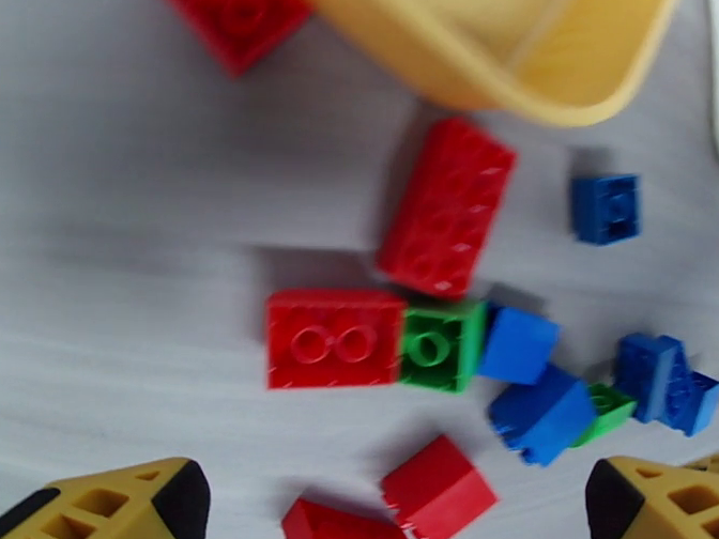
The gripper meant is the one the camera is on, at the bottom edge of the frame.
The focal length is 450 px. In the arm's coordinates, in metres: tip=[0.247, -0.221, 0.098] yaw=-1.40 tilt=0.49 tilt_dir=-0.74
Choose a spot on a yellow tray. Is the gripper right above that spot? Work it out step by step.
Yellow tray: at (551, 44)
Where the gripper would land: (312, 384)
Gap right in the picture ≈ 0.108 m
Gap up in the picture ≈ 0.136 m
Picture right, in the arm's axes = (cos(yaw), sin(yaw)) = (cos(-1.40), sin(-1.40)) = (0.170, -0.985)
Picture up, in the arm's axes = (-sin(yaw), cos(yaw)) = (0.985, 0.170)
Move = gap right × picture right + gap up × picture up = 0.108 × (0.170, -0.985) + 0.136 × (0.985, 0.170) = (0.152, -0.083) m
New position = tip + move = (0.247, -0.221) + (0.152, -0.083) = (0.399, -0.304) m
Distance to move = √(0.152² + (-0.083)²) = 0.173 m
Lined up (within 0.02 m)? 0.173 ≥ 0.02, so no
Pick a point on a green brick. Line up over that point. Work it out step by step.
Green brick: at (442, 347)
Where the gripper would land: (312, 384)
Gap right in the picture ≈ 0.050 m
Gap up in the picture ≈ 0.008 m
Picture right, in the arm's axes = (cos(yaw), sin(yaw)) = (cos(-1.40), sin(-1.40)) = (0.170, -0.985)
Picture up, in the arm's axes = (-sin(yaw), cos(yaw)) = (0.985, 0.170)
Move = gap right × picture right + gap up × picture up = 0.050 × (0.170, -0.985) + 0.008 × (0.985, 0.170) = (0.016, -0.048) m
New position = tip + move = (0.247, -0.221) + (0.016, -0.048) = (0.263, -0.269) m
Distance to move = √(0.016² + (-0.048)²) = 0.051 m
Already lined up (within 0.02 m)? 0.051 ≥ 0.02, so no
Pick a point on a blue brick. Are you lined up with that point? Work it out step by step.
Blue brick: at (605, 202)
Where the gripper would land: (312, 384)
Gap right in the picture ≈ 0.140 m
Gap up in the picture ≈ 0.064 m
Picture right, in the arm's axes = (cos(yaw), sin(yaw)) = (cos(-1.40), sin(-1.40)) = (0.170, -0.985)
Picture up, in the arm's axes = (-sin(yaw), cos(yaw)) = (0.985, 0.170)
Move = gap right × picture right + gap up × picture up = 0.140 × (0.170, -0.985) + 0.064 × (0.985, 0.170) = (0.087, -0.127) m
New position = tip + move = (0.247, -0.221) + (0.087, -0.127) = (0.334, -0.348) m
Distance to move = √(0.087² + (-0.127)²) = 0.154 m
Lined up (within 0.02 m)? 0.154 ≥ 0.02, so no
